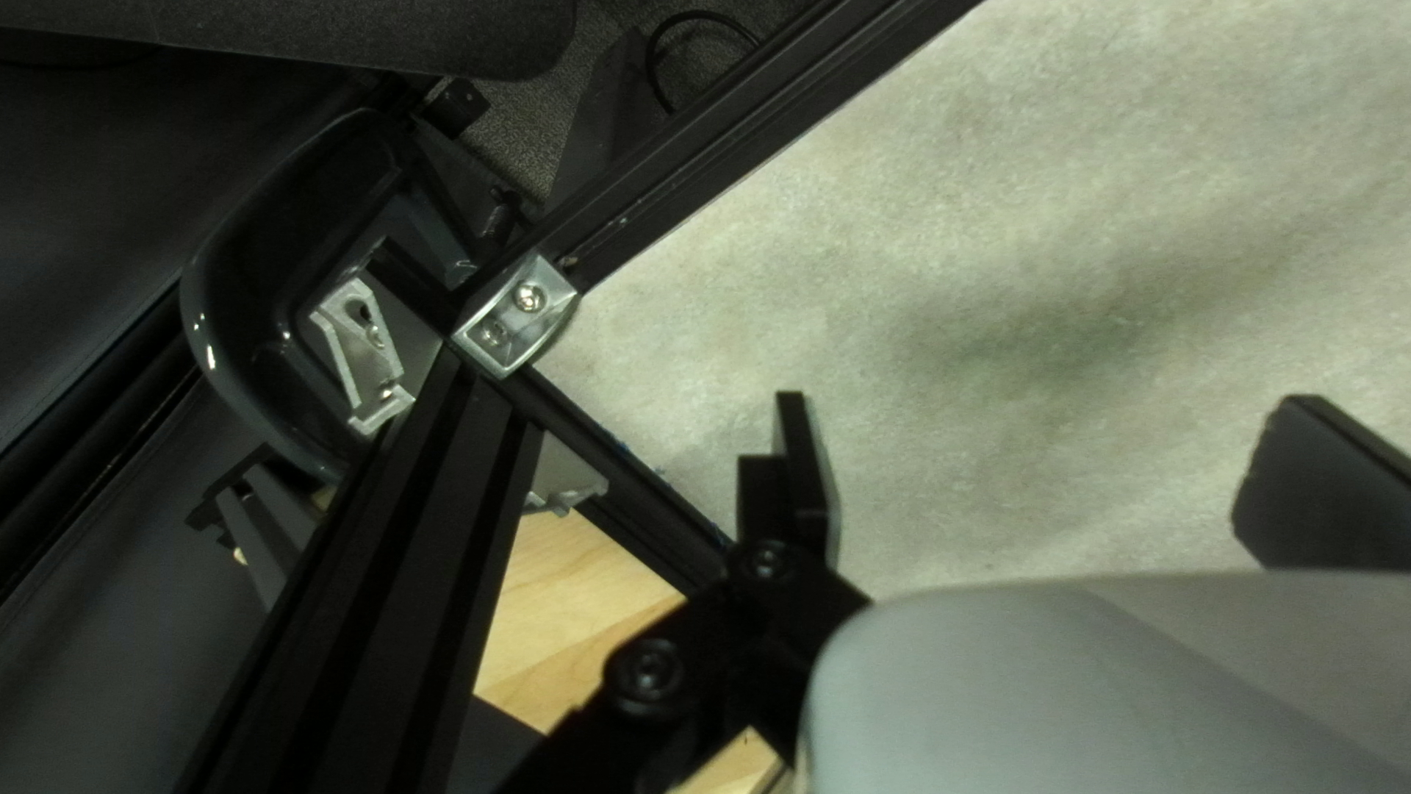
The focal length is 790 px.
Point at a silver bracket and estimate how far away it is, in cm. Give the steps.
Position in the image: (511, 320)
Endpoints: (473, 357), (558, 272)
Span in pixels = √((558 - 473)² + (357 - 272)²) = 120 px
Real span ≈ 3.4 cm
Distance from the camera = focal length · real span / span in pixels = 790 · 3.4 / 120 = 22.4 cm
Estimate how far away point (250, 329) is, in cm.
22.5
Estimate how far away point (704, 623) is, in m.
0.104
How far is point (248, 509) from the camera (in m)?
0.252
